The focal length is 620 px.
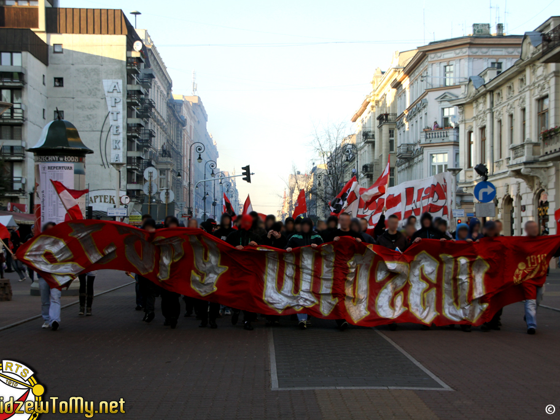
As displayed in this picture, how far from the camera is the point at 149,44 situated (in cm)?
7739

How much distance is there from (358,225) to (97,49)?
55.9m

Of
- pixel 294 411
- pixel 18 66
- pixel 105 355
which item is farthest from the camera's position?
pixel 18 66

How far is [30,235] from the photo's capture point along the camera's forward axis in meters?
22.8

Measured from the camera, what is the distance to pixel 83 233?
36.0 feet

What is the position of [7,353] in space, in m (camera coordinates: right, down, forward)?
(-3.80, 2.00, 8.69)

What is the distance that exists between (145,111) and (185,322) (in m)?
59.4

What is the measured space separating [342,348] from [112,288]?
38.7 ft

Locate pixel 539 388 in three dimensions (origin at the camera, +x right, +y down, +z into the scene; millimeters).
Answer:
(2841, 1953, 6721)

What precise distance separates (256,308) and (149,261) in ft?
6.83

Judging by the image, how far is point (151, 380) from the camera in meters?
7.07

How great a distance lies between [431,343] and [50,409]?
5751mm

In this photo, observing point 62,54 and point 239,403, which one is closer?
point 239,403

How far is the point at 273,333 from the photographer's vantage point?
10495 mm

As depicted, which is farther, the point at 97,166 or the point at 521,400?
the point at 97,166

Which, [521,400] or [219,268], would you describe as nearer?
[521,400]

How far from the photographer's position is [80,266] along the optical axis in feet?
35.6

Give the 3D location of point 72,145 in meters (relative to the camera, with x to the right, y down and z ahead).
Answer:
(-6.22, -1.94, 18.59)

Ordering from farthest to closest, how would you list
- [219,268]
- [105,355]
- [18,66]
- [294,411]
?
[18,66]
[219,268]
[105,355]
[294,411]

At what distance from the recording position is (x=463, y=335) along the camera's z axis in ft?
34.2

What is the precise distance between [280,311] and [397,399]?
4.92 meters

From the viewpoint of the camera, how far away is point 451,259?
36.8 feet

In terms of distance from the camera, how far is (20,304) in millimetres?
14937
